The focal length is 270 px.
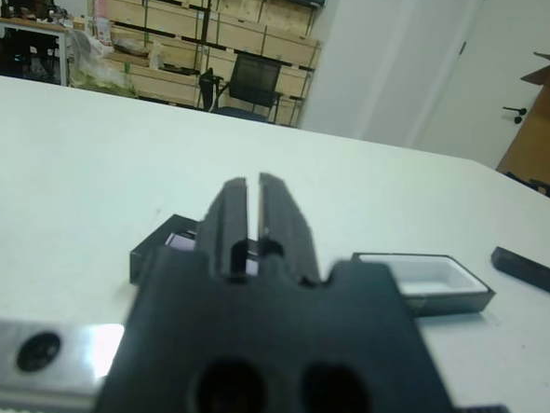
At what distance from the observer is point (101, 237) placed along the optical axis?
0.204m

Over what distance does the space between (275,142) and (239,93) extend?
2.098 m

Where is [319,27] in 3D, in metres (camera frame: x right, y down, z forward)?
(0.411, -1.656, 2.564)

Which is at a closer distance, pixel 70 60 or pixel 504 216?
pixel 504 216

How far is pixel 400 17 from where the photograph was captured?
237.3 cm

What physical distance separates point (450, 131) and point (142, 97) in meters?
2.788

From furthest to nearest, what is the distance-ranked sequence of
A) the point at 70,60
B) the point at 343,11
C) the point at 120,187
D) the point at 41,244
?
1. the point at 343,11
2. the point at 70,60
3. the point at 120,187
4. the point at 41,244

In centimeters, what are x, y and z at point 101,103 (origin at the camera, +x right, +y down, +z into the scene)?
(-33.2, -19.7, 50.2)

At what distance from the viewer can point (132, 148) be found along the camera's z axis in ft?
1.185

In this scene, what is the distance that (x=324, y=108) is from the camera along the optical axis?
2.672 m

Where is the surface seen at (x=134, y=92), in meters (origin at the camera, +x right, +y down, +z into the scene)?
(-1.235, -1.001, 2.322)

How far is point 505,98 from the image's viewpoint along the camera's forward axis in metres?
2.150

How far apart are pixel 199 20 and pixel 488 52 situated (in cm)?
247.4

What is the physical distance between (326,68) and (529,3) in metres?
1.513

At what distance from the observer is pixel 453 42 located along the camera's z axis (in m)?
2.498

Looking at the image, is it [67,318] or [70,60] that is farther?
[70,60]

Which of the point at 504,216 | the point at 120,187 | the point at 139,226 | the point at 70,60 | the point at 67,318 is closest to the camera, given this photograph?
the point at 67,318

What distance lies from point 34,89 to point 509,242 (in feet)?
2.743

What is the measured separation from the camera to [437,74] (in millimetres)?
2609

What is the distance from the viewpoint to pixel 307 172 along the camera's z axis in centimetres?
44.1

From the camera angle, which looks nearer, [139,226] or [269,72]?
[139,226]

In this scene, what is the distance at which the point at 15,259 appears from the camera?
0.543 ft

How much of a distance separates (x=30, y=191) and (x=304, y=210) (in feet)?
0.896
